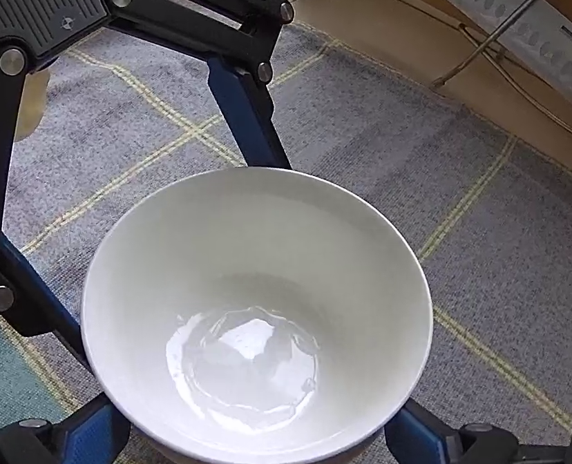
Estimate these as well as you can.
Q1. I'd like to know which is nearer the camera: pixel <63, 334> or pixel <214, 161>.
A1. pixel <63, 334>

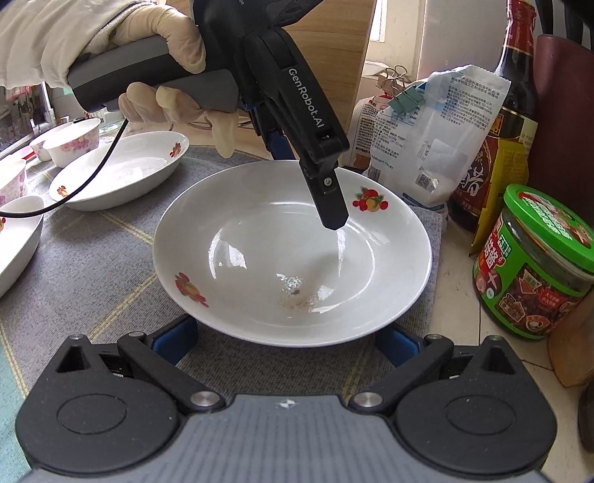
Q2. I'd like to know which is nearer the camera: pixel <289, 112> or pixel <174, 81>.
A2. pixel <289, 112>

